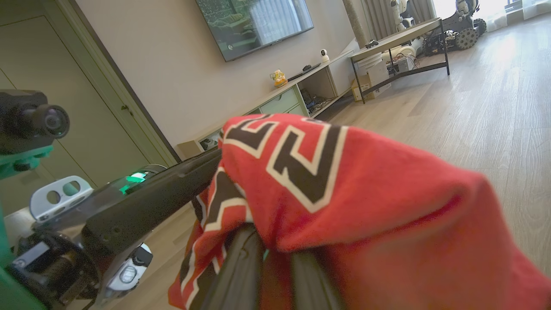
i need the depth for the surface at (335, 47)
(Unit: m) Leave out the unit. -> 2.596
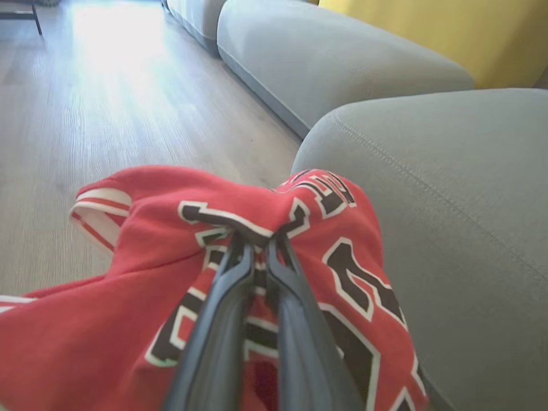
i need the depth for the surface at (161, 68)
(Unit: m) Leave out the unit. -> 1.393
